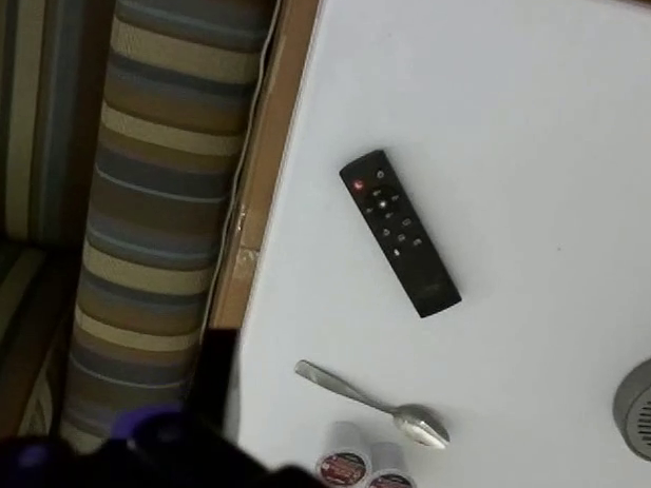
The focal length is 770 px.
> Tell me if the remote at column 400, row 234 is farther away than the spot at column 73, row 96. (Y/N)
N.
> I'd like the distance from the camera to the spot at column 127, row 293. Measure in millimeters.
710 mm.
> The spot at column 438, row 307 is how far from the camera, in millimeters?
653 mm.
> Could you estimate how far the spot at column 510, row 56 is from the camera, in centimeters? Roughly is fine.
58 cm.
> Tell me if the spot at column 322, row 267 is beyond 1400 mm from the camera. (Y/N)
N.
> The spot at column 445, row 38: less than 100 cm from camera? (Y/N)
Y.
